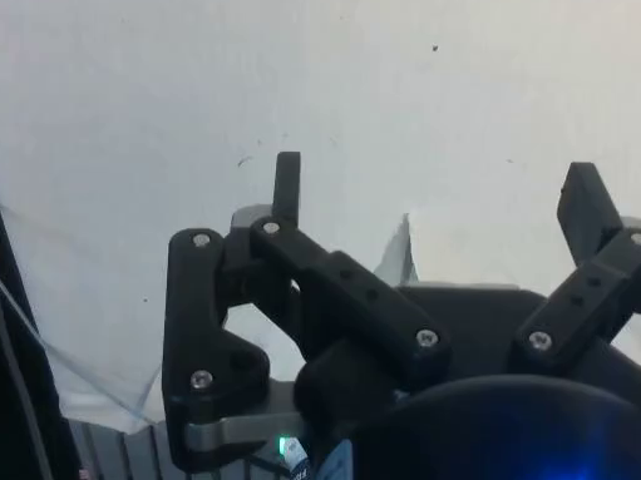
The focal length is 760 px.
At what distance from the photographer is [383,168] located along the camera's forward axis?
66.2 centimetres

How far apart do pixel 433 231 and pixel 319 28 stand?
0.223 m

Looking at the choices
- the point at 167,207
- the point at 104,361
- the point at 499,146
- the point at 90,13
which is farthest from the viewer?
the point at 104,361

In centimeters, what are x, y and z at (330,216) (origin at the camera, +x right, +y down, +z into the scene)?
(0.9, -2.2, 70.2)

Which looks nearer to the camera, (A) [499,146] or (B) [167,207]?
(A) [499,146]

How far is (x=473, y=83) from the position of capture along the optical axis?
1.972ft

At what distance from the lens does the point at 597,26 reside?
56.5cm

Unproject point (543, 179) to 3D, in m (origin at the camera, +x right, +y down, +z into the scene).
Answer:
(0.193, -0.052, 0.661)

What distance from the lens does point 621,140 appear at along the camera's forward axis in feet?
2.066

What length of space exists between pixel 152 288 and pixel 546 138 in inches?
16.15

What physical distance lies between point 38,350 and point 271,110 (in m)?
0.427

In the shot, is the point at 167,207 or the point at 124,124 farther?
the point at 167,207

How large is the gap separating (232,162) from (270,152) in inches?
1.39

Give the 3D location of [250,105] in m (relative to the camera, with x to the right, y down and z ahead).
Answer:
(-0.057, -0.109, 0.626)

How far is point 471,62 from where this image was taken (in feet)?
1.935

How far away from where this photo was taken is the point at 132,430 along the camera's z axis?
943 mm

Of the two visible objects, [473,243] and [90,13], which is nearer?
[90,13]

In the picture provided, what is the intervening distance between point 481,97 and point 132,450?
0.662 metres

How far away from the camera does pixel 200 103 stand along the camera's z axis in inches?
24.68

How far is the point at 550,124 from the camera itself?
623 mm

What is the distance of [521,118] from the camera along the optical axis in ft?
2.036

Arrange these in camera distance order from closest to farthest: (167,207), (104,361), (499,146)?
1. (499,146)
2. (167,207)
3. (104,361)

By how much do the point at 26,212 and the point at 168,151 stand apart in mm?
161
